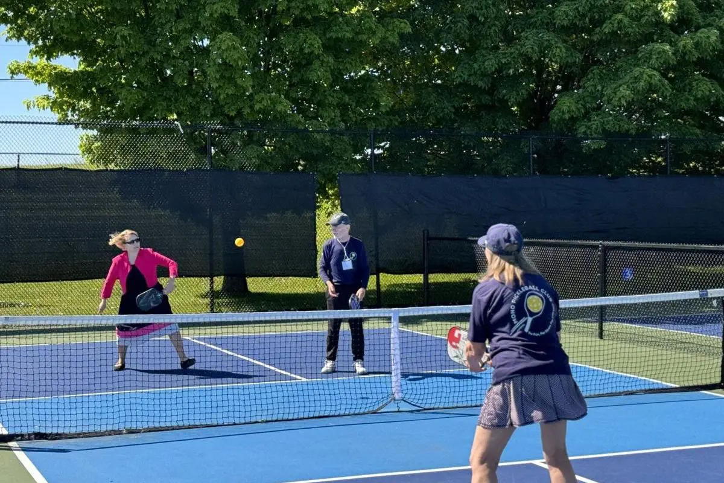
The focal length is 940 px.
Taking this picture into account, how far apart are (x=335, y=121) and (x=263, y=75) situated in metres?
1.69

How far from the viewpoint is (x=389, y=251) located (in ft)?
52.5

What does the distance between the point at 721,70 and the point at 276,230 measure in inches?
465

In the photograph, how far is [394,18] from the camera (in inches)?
829

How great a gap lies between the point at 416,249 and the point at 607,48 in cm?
788

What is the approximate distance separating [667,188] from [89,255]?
34.9 feet

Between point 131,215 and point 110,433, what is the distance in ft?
25.0

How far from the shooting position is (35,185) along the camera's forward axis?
14219 mm

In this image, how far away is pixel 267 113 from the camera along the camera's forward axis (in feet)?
61.2

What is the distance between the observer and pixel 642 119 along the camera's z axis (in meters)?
21.0

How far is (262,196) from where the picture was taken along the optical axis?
50.4 feet

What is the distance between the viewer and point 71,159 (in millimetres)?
15547

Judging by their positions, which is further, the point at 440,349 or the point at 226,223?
the point at 226,223

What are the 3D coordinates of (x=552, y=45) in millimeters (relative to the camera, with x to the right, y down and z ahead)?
(4097, -4201, 20250)

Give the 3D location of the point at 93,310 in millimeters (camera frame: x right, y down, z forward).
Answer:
(-4769, 1218, 16781)

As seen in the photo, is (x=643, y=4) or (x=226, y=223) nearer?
(x=226, y=223)

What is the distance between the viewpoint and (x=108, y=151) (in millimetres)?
18016

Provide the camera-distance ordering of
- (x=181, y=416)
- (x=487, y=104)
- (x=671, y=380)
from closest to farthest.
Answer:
(x=181, y=416) < (x=671, y=380) < (x=487, y=104)

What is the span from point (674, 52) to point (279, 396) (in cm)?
1450

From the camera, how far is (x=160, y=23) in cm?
1825

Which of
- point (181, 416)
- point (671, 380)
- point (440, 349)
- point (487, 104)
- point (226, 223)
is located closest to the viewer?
point (181, 416)

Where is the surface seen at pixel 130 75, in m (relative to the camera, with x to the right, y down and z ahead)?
(-4.47, -3.21, 18.23)

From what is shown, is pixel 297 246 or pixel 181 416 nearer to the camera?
pixel 181 416
